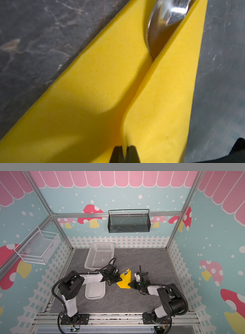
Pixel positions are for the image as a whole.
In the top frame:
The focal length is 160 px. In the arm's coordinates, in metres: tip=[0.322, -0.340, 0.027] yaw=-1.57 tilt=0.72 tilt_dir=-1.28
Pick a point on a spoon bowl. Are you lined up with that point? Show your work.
Spoon bowl: at (168, 9)
Going straight down, the gripper lands at: (108, 142)
Offset right in the picture ~ 0.037 m
Offset up in the picture ~ 0.080 m
Picture right, in the arm's axes = (cos(yaw), sin(yaw)) = (cos(-1.57), sin(-1.57)) = (0.001, -1.000)
Picture up, in the arm's axes = (-sin(yaw), cos(yaw)) = (1.000, 0.001)
Move = offset right * picture right + offset up * picture up = 0.037 * (0.001, -1.000) + 0.080 * (1.000, 0.001) = (0.080, -0.037) m
Target = tip + move = (0.322, -0.340) + (0.080, -0.037) = (0.402, -0.377) m
Distance to move = sqrt(0.080**2 + (-0.037)**2) = 0.088 m
Lined up (within 0.02 m)? 0.088 >= 0.02, so no
